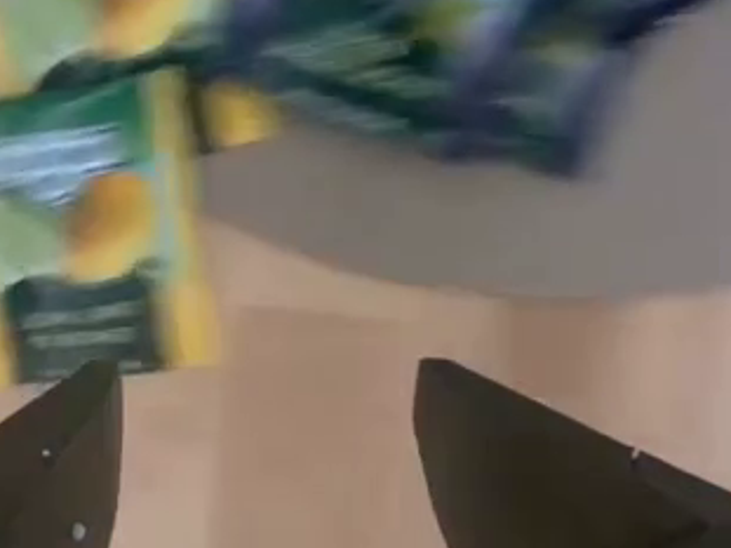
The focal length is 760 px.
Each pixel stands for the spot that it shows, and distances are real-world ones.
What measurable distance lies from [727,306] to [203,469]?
13.6cm

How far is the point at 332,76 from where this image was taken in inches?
6.76

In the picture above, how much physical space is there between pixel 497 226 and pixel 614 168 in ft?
0.096

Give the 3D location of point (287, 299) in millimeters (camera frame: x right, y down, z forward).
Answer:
(-20, 7, 195)

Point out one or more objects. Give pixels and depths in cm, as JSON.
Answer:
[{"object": "outermost yellow-green sachets", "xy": [71, 245], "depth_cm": 17.9}]

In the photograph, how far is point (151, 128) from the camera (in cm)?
17.5

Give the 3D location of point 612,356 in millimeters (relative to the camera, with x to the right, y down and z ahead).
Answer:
(59, 20, 204)

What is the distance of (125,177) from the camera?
0.176 m

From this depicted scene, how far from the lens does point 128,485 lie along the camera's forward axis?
202mm

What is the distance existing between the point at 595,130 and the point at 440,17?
42 millimetres

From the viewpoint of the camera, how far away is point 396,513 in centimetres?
20.9

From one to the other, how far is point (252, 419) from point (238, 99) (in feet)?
0.272

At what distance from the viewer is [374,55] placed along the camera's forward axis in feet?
0.559

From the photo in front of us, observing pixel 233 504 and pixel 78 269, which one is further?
pixel 233 504

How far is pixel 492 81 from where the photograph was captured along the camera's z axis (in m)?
0.173

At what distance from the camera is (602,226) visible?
7.74 inches

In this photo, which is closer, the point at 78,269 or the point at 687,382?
the point at 78,269
